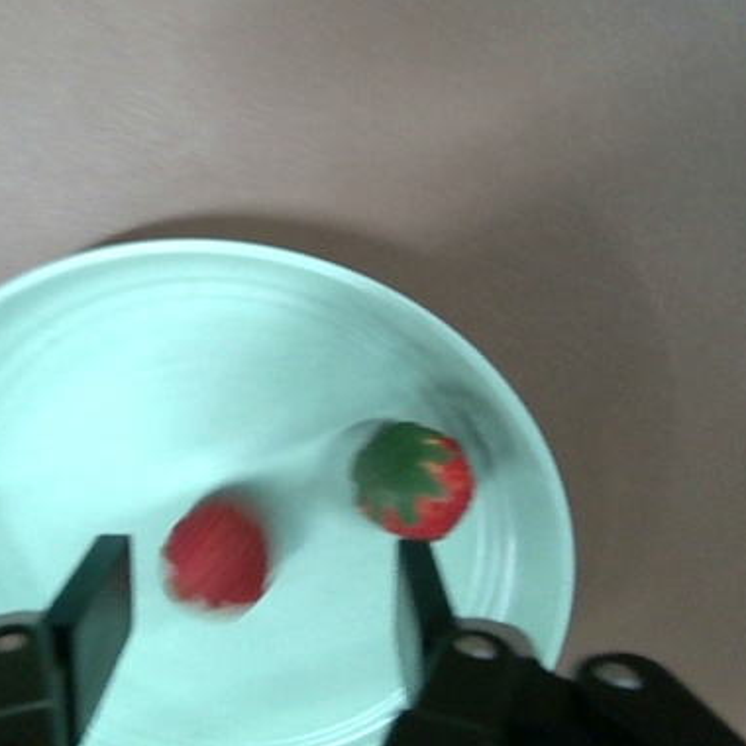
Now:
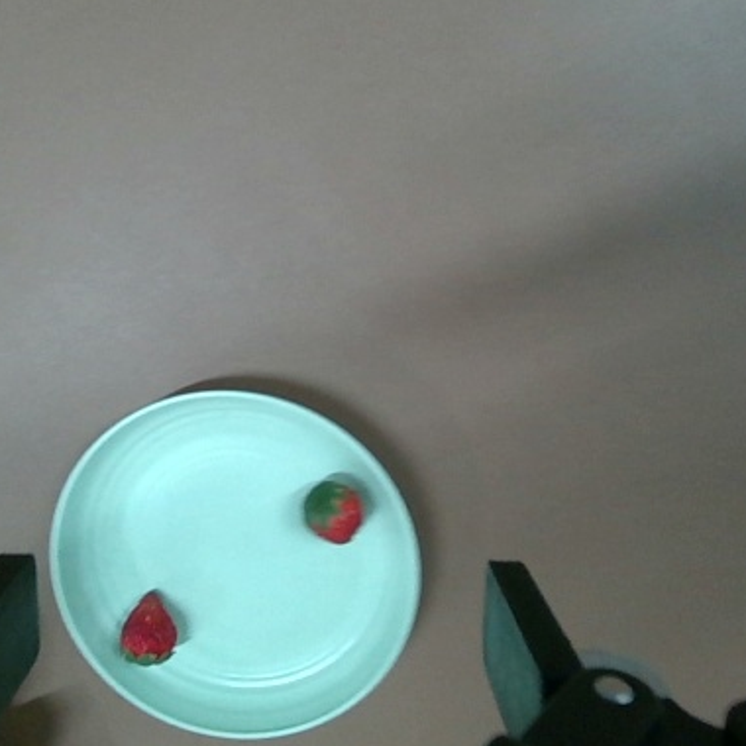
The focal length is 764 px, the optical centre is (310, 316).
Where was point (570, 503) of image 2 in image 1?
out of view
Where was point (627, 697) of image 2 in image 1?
on the gripper
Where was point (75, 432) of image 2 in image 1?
out of view
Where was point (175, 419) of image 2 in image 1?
[93, 298]
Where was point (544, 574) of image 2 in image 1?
out of view
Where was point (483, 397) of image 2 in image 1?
[709, 258]
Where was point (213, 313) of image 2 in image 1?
[168, 75]
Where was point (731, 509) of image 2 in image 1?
out of view
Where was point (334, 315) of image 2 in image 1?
[426, 83]
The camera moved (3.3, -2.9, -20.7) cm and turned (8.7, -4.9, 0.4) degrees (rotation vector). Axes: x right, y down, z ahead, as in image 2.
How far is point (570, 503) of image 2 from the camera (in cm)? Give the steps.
In image 1: out of view, so can't triangulate
Estimated depth ≈ 40.5 cm
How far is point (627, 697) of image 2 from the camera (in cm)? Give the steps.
In image 1: it moves with the camera, so can't triangulate
Estimated depth ≈ 10.2 cm
